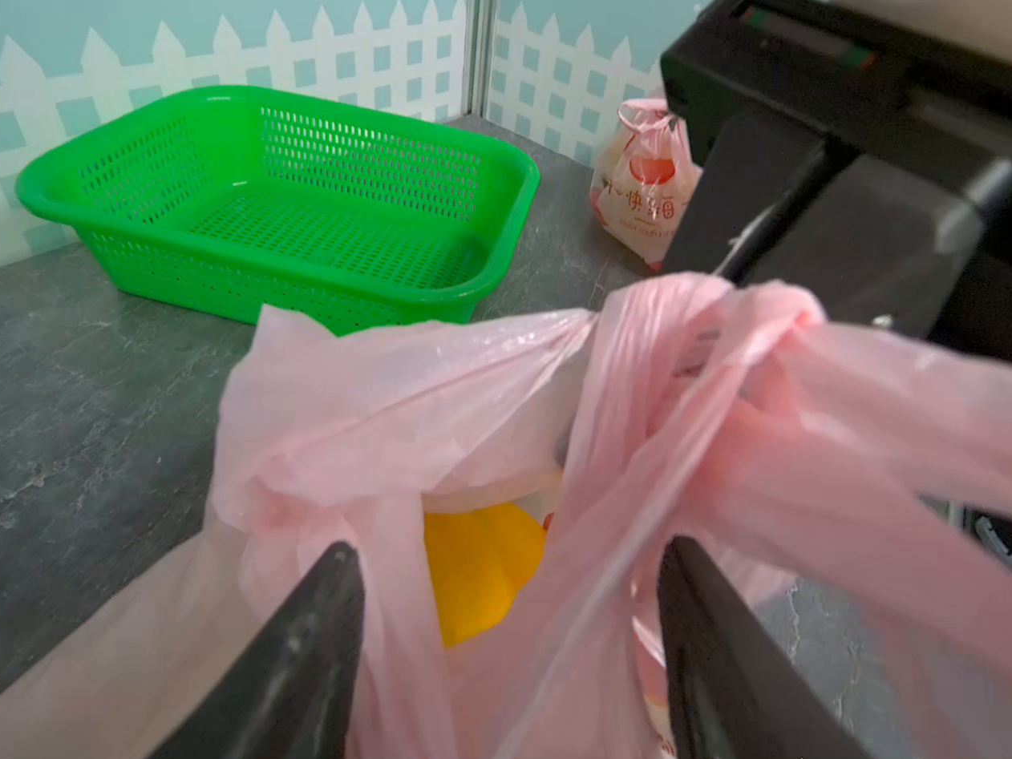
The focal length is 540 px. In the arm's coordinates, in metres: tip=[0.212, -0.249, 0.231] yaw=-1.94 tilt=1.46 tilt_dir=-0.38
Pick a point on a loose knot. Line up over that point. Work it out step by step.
Loose knot: pixel (763, 324)
Where the gripper would land: below the picture
Error right in the picture: about 0.036 m
Error up in the picture: about 0.016 m
Picture right, in the arm's axes = (cos(yaw), sin(yaw)) = (cos(-1.94), sin(-1.94)) = (-0.361, -0.933)
Picture up, in the arm's axes = (-sin(yaw), cos(yaw)) = (0.933, -0.361)
Move = error right * picture right + error up * picture up = 0.036 * (-0.361, -0.933) + 0.016 * (0.933, -0.361) = (0.002, -0.039) m
Target = tip + move = (0.212, -0.249) + (0.002, -0.039) = (0.214, -0.288) m
Length of the move = sqrt(0.002^2 + (-0.039)^2) = 0.039 m
Lined up to begin with (within 0.02 m)? 0.039 >= 0.02, so no
